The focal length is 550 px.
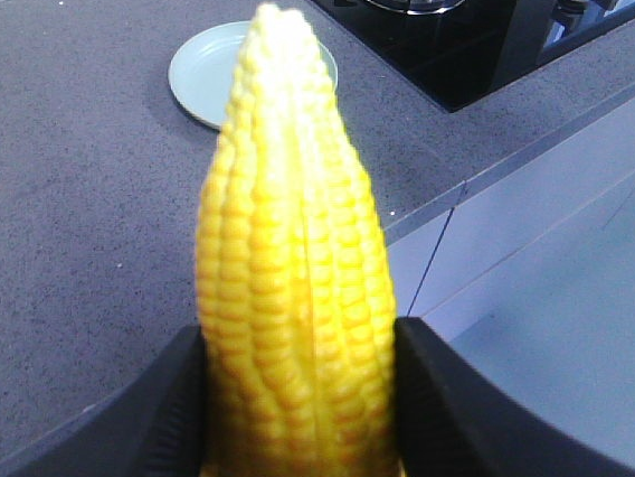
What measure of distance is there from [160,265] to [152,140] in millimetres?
168

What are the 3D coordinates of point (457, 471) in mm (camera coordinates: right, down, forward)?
(16, 27, 67)

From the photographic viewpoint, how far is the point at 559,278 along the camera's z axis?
1.59 m

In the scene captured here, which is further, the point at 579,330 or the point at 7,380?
the point at 579,330

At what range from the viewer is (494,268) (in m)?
1.06

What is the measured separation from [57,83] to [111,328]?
344mm

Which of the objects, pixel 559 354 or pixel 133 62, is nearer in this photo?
pixel 133 62

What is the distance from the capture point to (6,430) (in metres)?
0.43

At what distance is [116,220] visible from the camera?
549 mm

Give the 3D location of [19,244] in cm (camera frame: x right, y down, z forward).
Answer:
(-28.7, 0.6, 52.8)

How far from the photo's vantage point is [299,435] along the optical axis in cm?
9.3

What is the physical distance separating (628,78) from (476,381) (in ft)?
2.62

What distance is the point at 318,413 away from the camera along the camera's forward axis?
9.6 cm

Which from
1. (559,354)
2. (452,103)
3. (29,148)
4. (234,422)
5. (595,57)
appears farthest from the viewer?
(559,354)

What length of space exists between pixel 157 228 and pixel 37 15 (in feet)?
1.35

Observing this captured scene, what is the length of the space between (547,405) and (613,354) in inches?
9.76

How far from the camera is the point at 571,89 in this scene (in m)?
0.73

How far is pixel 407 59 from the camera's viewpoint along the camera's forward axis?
73.2cm

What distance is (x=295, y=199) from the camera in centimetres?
9.9

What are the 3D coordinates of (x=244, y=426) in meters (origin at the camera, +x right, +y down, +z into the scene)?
(-0.010, 0.026, 0.078)

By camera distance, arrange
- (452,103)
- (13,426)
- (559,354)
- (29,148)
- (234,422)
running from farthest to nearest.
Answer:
(559,354) → (452,103) → (29,148) → (13,426) → (234,422)

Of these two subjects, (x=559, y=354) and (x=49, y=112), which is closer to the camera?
(x=49, y=112)

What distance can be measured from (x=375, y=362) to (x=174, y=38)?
0.71 meters
